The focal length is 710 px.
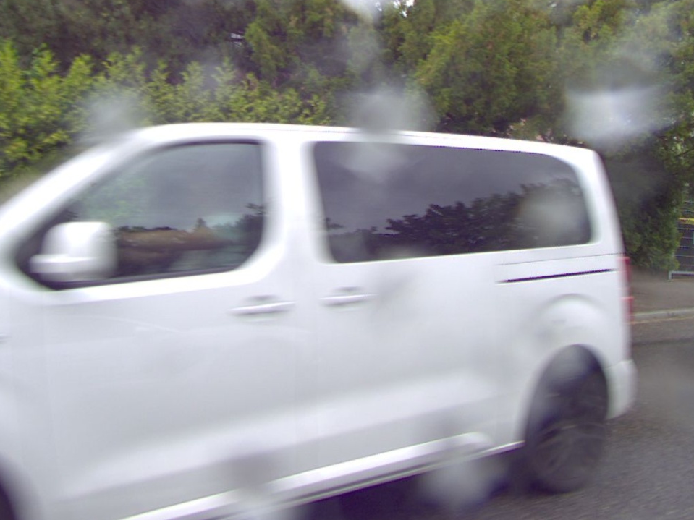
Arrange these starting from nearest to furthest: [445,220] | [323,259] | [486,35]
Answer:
[323,259]
[445,220]
[486,35]

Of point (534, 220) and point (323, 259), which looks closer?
point (323, 259)

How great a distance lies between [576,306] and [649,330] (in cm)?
66

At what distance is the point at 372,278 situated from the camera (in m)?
3.35

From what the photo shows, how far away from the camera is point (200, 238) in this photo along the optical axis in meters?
2.75

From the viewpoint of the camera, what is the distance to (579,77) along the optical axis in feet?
34.0

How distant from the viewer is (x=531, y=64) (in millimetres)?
10633

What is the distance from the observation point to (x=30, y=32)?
11.8m

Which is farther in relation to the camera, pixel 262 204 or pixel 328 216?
pixel 328 216

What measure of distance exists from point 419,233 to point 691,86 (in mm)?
11544

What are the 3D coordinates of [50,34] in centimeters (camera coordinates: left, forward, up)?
(529, 1194, 386)

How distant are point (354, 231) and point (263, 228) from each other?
500mm

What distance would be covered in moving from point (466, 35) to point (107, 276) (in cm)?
874

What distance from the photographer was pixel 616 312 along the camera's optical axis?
4.40 m

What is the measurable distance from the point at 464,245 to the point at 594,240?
1046mm

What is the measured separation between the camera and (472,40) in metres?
10.2

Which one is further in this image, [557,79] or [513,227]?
[557,79]

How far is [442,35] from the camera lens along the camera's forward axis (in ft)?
31.7

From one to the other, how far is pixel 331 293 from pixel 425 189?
30.4 inches

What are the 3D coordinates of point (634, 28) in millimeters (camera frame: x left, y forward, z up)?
(-4338, 11268, 3411)

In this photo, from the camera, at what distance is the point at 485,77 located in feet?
35.6

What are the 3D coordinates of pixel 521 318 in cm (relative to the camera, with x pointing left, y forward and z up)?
(-90, 392, -29)

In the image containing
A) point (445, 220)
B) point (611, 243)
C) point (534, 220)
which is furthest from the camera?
point (611, 243)
